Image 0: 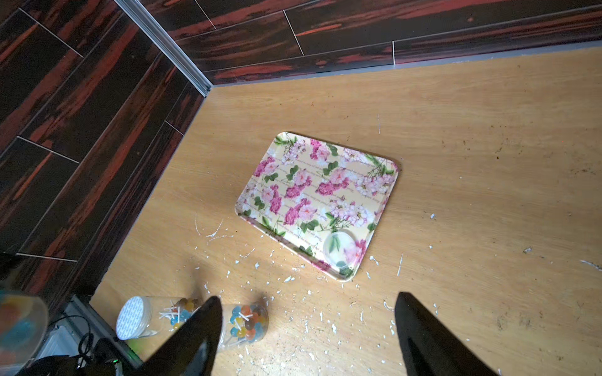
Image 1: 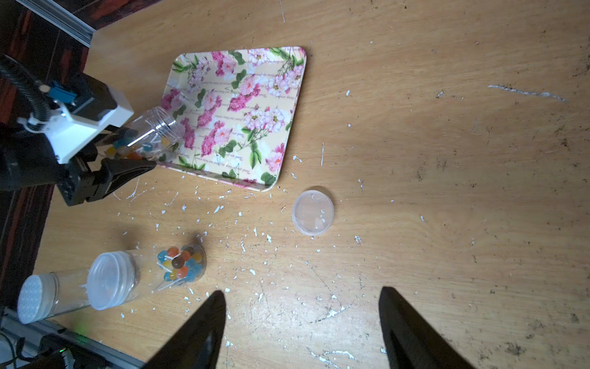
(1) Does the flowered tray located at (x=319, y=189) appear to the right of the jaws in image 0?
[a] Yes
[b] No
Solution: a
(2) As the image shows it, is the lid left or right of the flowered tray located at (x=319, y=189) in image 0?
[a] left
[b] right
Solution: a
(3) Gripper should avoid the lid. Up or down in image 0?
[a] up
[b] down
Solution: a
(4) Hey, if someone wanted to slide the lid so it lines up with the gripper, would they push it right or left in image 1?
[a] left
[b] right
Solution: b
